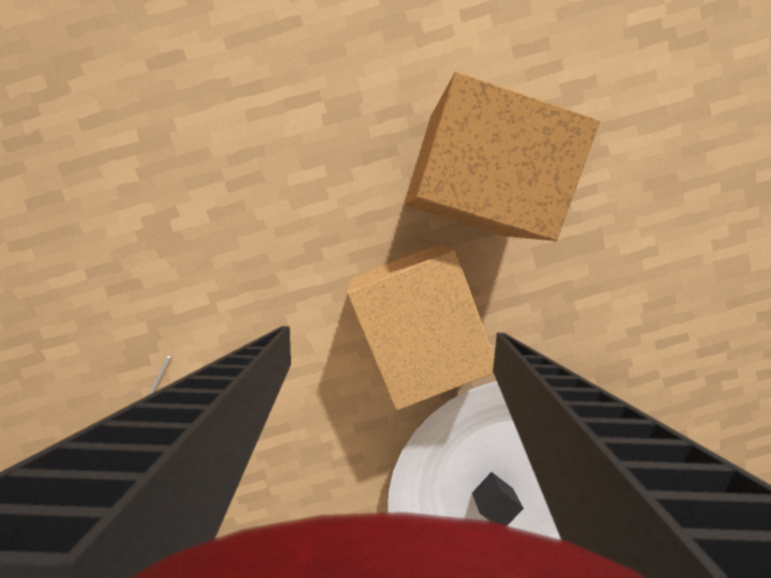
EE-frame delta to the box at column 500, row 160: 2.3 inches to the right, 2.8 inches up and 3.7 inches forward
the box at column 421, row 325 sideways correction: 0.7 inches to the right
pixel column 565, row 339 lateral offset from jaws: 5.7 inches to the right
